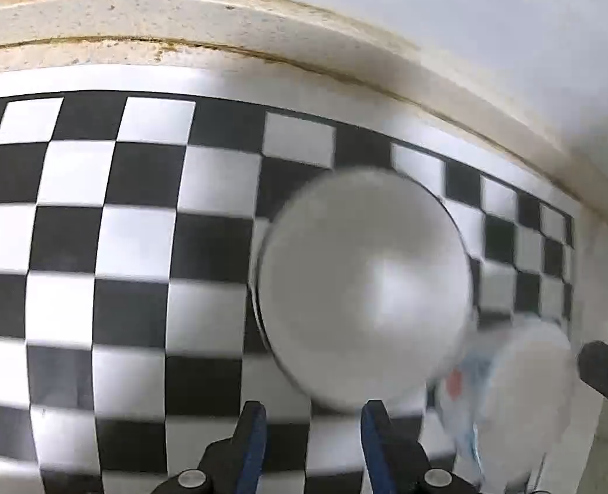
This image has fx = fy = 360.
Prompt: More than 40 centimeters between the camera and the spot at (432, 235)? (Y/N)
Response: N

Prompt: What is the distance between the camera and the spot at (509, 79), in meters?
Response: The camera is 0.212 meters from the spot at (509, 79).

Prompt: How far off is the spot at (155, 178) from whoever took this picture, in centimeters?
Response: 17.6 centimeters, roughly.

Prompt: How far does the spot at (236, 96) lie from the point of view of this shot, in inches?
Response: 7.6 inches from the camera.

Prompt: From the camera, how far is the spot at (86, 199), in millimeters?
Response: The camera is 163 millimeters from the spot at (86, 199).

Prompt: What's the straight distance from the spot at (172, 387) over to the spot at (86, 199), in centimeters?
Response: About 10.9 centimeters, straight-line.

